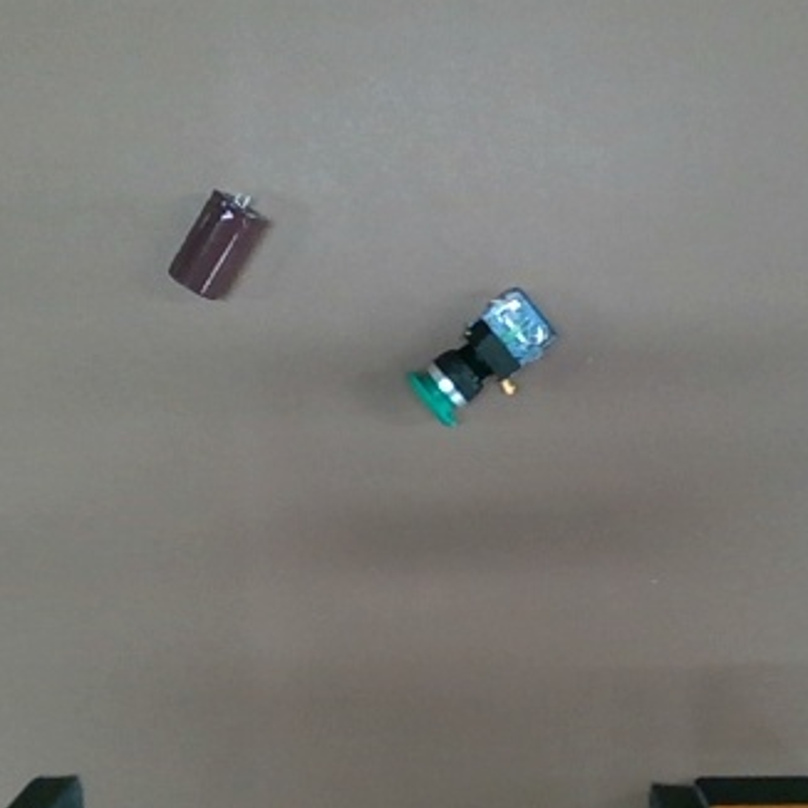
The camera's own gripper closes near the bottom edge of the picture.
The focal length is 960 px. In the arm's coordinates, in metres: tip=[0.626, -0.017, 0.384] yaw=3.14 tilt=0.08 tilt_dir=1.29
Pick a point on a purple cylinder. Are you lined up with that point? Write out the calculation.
Purple cylinder: at (229, 226)
Going straight down, the gripper lands at: (426, 428)
Offset right in the picture ≈ -0.099 m
Offset up in the picture ≈ 0.111 m
Picture right, in the arm's axes = (cos(yaw), sin(yaw)) = (cos(3.14), sin(3.14)) = (-1.000, 0.002)
Picture up, in the arm's axes = (-sin(yaw), cos(yaw)) = (-0.002, -1.000)
Move = offset right · picture right + offset up · picture up = -0.099 · (-1.000, 0.002) + 0.111 · (-0.002, -1.000) = (0.099, -0.111) m
Goal = tip + move = (0.626, -0.017) + (0.099, -0.111) = (0.725, -0.128) m
Length of the move = √(0.099² + (-0.111)²) = 0.149 m
Lined up (within 0.02 m)? 0.149 ≥ 0.02, so no
